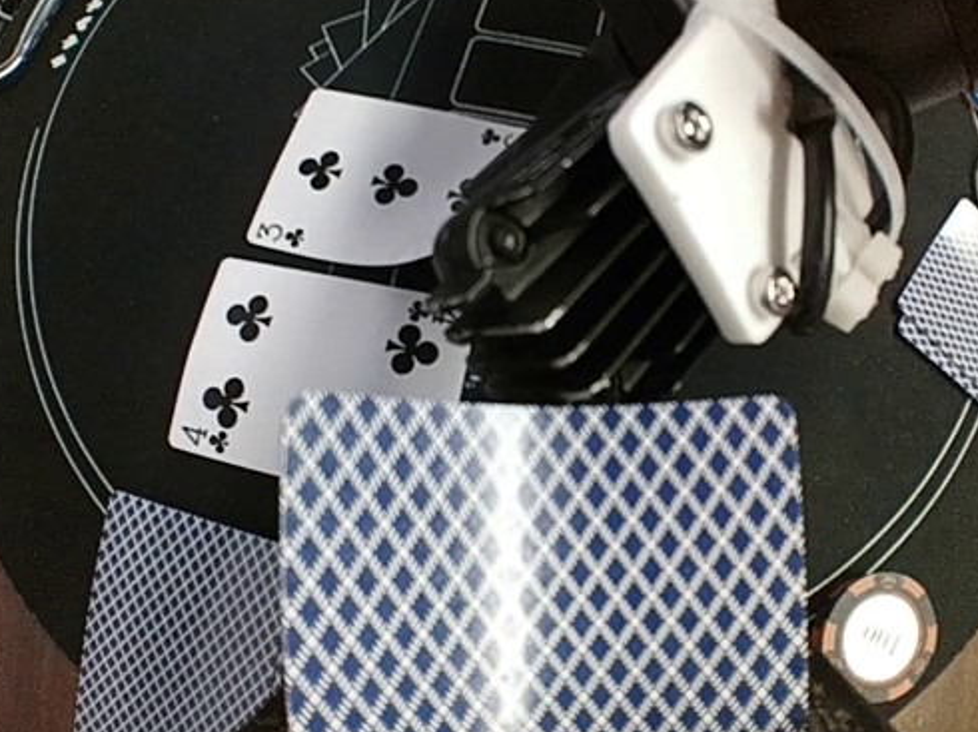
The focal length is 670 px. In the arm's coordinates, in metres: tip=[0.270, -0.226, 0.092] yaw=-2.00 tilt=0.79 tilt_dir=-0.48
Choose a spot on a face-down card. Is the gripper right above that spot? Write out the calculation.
Face-down card: pixel (535, 581)
Going straight down, the gripper lands at: (569, 659)
Error right in the image ≈ -0.006 m
Error up in the image ≈ 0.014 m
Image right, in the arm's axes = (cos(yaw), sin(yaw)) = (cos(-2.00), sin(-2.00)) = (-0.416, -0.909)
Image up, in the arm's axes = (-sin(yaw), cos(yaw)) = (0.909, -0.416)
Move = error right × image right + error up × image up = -0.006 × (-0.416, -0.909) + 0.014 × (0.909, -0.416) = (0.015, 0.000) m
Target = tip + move = (0.270, -0.226) + (0.015, 0.000) = (0.285, -0.226) m
Distance to move = √(0.015² + 0.000²) = 0.015 m
Lined up (within 0.02 m)? 0.015 < 0.02, so yes
